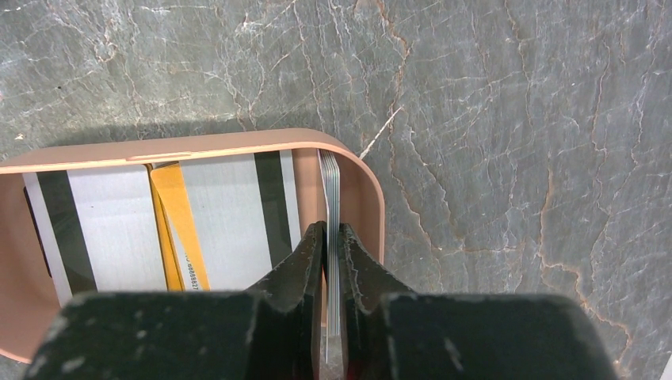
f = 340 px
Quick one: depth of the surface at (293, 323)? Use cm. 4 cm.
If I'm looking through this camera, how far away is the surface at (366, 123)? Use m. 0.19 m.
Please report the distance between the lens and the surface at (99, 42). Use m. 0.16 m.
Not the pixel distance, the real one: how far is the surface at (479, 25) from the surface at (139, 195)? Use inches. 8 in.
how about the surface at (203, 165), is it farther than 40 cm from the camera No.
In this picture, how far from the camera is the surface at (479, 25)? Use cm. 18 cm.
